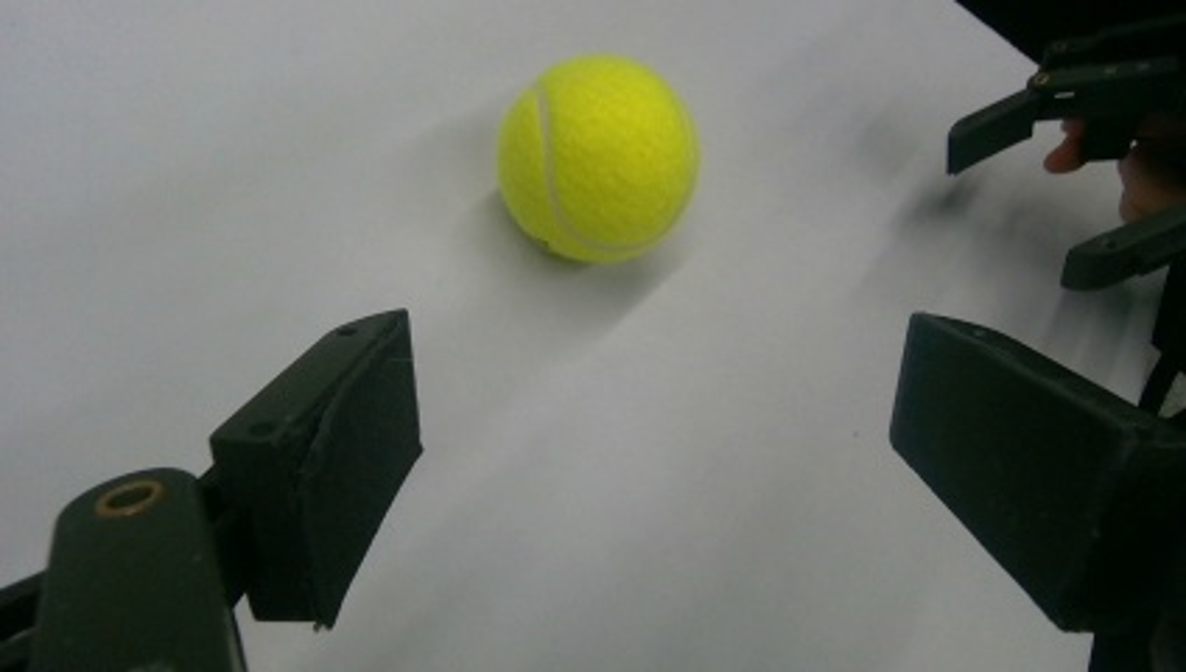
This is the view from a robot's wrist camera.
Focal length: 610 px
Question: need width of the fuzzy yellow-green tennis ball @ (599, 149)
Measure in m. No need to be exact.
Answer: 0.06 metres

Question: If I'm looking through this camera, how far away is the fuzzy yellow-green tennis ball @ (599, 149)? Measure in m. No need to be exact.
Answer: 0.17 metres.

